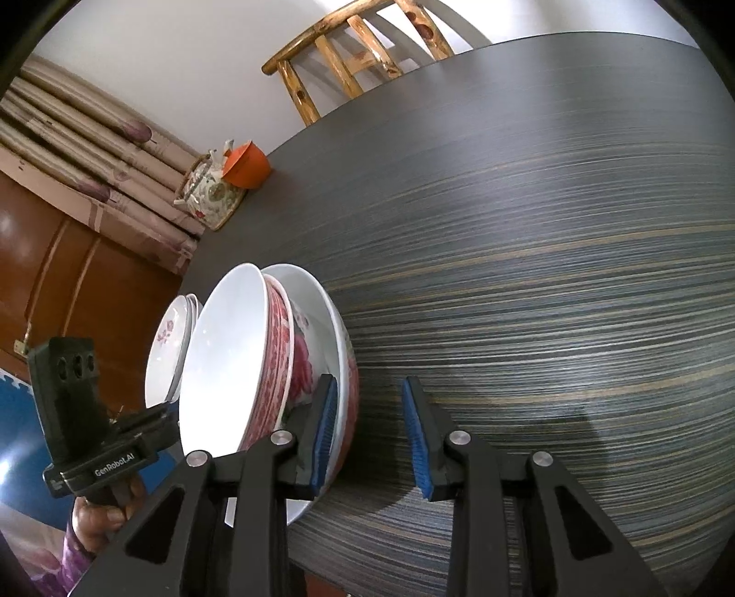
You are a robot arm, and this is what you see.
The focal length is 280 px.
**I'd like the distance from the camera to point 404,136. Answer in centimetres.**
The camera is 24.9 centimetres from point 404,136.

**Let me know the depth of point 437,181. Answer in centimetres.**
That's 19.7 centimetres.

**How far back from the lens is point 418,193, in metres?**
Maybe 0.203 metres.

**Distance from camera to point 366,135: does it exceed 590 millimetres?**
no

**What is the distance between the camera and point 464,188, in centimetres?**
17.9 centimetres, roughly.

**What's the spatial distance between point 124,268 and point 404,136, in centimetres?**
Straight line: 106.1 centimetres.

